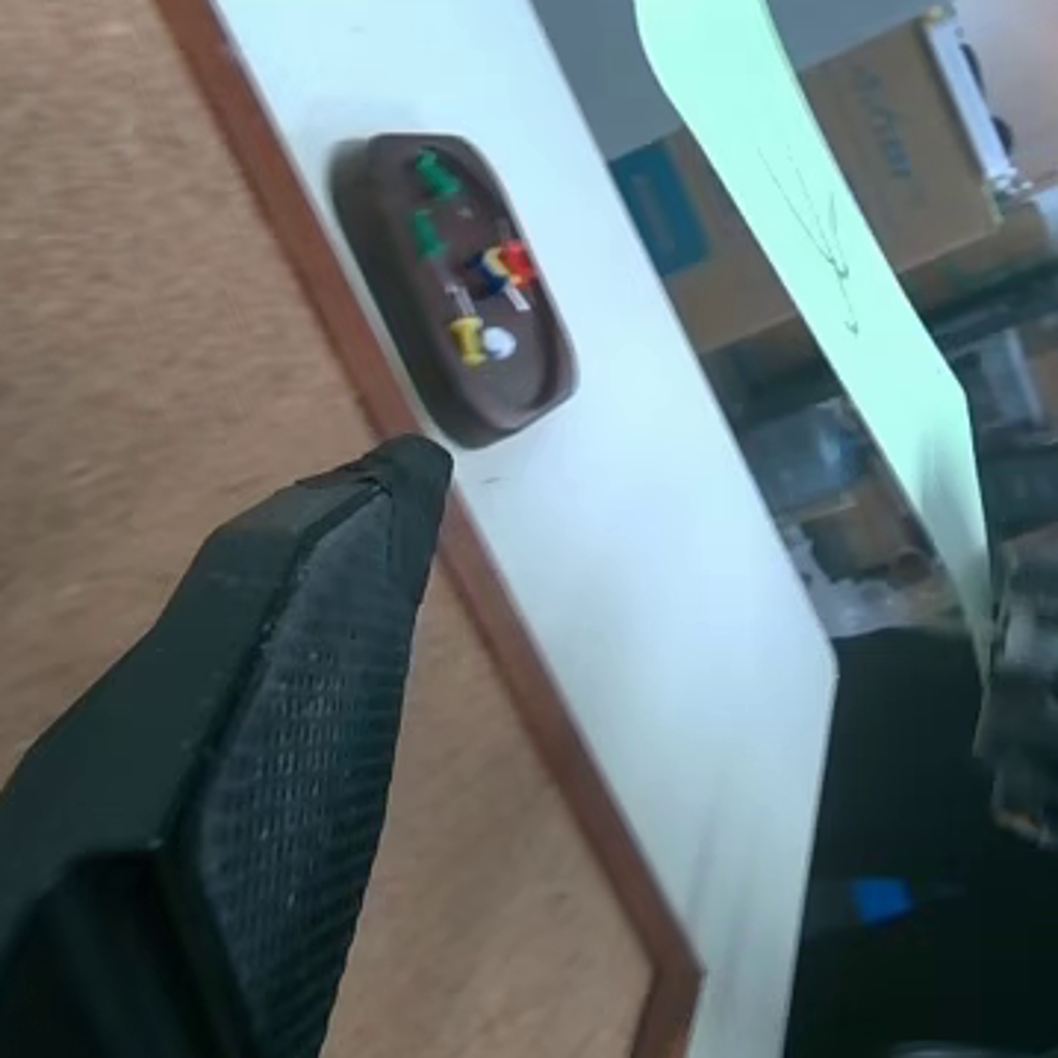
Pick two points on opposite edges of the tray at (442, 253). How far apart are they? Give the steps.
Real size ~ 9.2 cm
Edge pixels: (387, 133), (524, 430)
Apparent size = sqrt((524 - 387)**2 + (430 - 133)**2) = 327 px
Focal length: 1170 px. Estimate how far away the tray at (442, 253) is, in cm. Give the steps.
Distance = focal length * real size / apparent size = 1170 * 9.2 / 327 = 32.9 cm
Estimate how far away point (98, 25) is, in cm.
22.2
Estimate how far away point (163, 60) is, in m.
0.238
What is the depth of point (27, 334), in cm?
17.9
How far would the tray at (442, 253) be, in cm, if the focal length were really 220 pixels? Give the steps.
Distance = focal length * real size / apparent size = 220 * 9.2 / 327 = 6.2 cm
